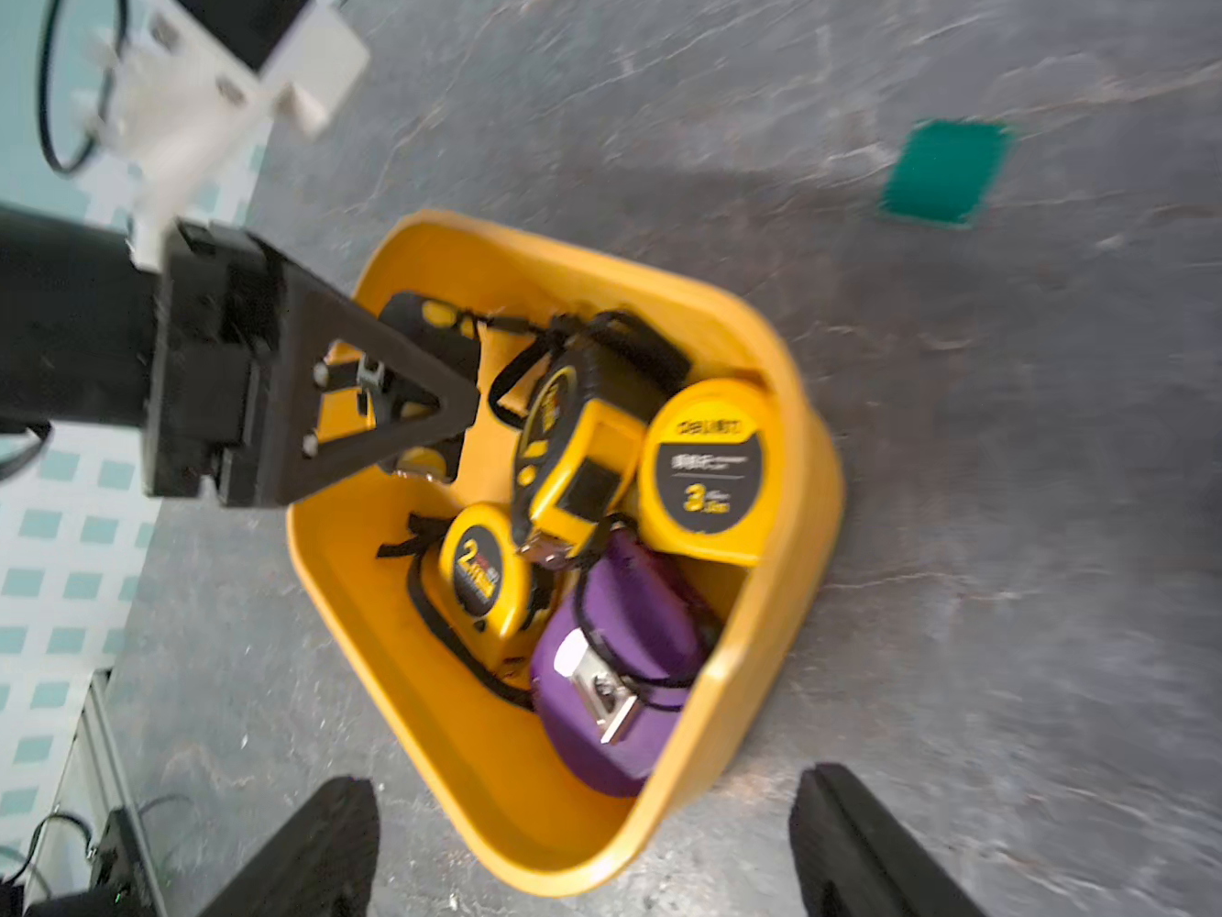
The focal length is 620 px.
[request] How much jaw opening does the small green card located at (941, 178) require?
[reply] 2.9 cm.
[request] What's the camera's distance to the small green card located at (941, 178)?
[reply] 19.3 cm.
